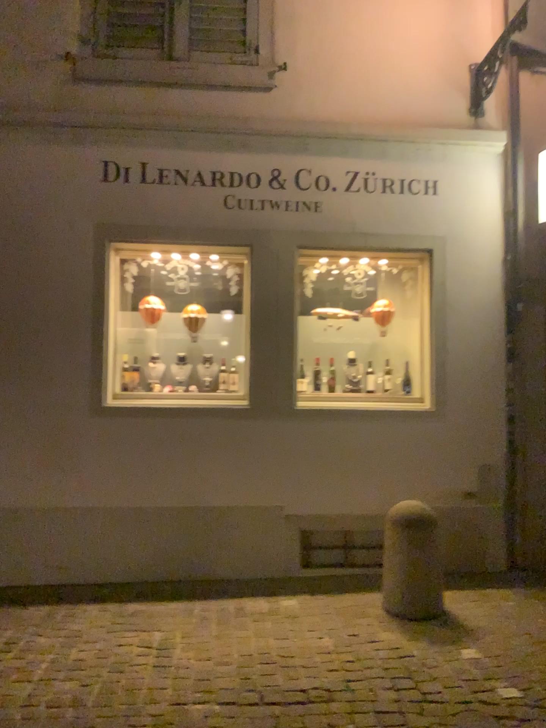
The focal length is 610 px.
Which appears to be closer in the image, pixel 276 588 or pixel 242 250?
pixel 276 588

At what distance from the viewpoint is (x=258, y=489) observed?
458cm

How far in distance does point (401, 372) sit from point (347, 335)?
20.7 inches

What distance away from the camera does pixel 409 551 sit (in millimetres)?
3768

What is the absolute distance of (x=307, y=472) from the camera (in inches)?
182

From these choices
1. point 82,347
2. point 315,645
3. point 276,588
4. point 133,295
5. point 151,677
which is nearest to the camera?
point 151,677

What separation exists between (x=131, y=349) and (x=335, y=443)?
70.0 inches

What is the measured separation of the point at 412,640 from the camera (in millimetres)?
3451

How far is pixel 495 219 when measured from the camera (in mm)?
4777

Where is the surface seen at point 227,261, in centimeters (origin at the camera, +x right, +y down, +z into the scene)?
(-35, -75, 483)

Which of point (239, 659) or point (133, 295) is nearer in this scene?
point (239, 659)

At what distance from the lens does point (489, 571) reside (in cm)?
459

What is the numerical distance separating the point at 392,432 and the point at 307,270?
1.41 m

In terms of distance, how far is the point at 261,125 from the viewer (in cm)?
475

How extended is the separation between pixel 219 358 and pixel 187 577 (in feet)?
5.45

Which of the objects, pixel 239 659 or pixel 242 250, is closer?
pixel 239 659

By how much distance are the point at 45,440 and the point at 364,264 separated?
275 centimetres

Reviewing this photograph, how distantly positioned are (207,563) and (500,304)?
2969 mm

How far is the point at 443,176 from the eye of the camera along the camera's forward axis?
4801 millimetres

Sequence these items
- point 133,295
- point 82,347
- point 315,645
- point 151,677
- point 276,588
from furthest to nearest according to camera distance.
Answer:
1. point 133,295
2. point 82,347
3. point 276,588
4. point 315,645
5. point 151,677

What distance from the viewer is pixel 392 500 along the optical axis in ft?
15.2

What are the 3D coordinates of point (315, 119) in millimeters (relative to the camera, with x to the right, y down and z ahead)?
(343, -1850, 4777)

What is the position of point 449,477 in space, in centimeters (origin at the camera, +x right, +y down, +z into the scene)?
(136, 93, 468)
